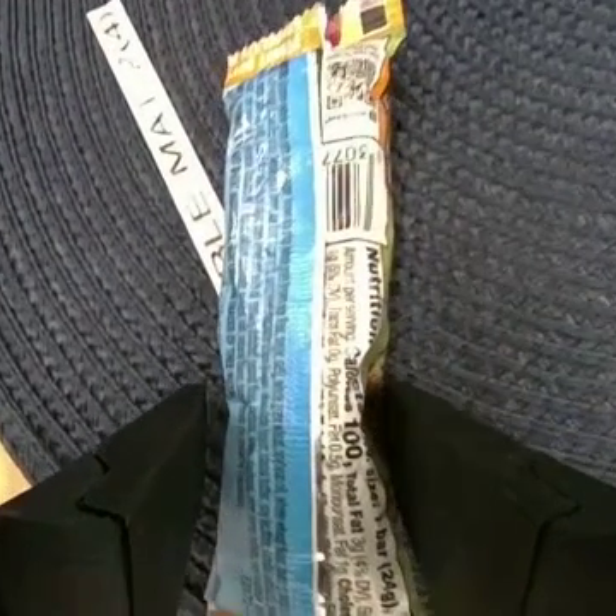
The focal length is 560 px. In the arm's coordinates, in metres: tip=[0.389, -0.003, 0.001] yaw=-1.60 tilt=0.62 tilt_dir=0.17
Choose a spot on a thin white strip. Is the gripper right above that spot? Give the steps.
Thin white strip: pixel (168, 146)
Spot straight below the gripper: (298, 410)
Offset right in the picture ≈ -0.029 m
Offset up in the picture ≈ 0.062 m
Picture right, in the arm's axes = (cos(yaw), sin(yaw)) = (cos(-1.60), sin(-1.60)) = (-0.029, -1.000)
Picture up, in the arm's axes = (-sin(yaw), cos(yaw)) = (1.000, -0.029)
Move = offset right · picture right + offset up · picture up = -0.029 · (-0.029, -1.000) + 0.062 · (1.000, -0.029) = (0.063, 0.027) m
Target = tip + move = (0.389, -0.003) + (0.063, 0.027) = (0.452, 0.024) m
Distance to move = √(0.063² + 0.027²) = 0.069 m
Lined up (within 0.02 m)? 0.069 ≥ 0.02, so no
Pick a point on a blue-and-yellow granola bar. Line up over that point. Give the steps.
Blue-and-yellow granola bar: pixel (295, 293)
Spot straight below the gripper: (298, 410)
Offset right in the picture ≈ 0.000 m
Offset up in the picture ≈ 0.022 m
Picture right, in the arm's axes = (cos(yaw), sin(yaw)) = (cos(-1.60), sin(-1.60)) = (-0.029, -1.000)
Picture up, in the arm's axes = (-sin(yaw), cos(yaw)) = (1.000, -0.029)
Move = offset right · picture right + offset up · picture up = 0.000 · (-0.029, -1.000) + 0.022 · (1.000, -0.029) = (0.022, -0.001) m
Target = tip + move = (0.389, -0.003) + (0.022, -0.001) = (0.411, -0.004) m
Distance to move = √(0.022² + (-0.001)²) = 0.022 m
Lined up before moving (within 0.02 m)? 0.022 ≥ 0.02, so no
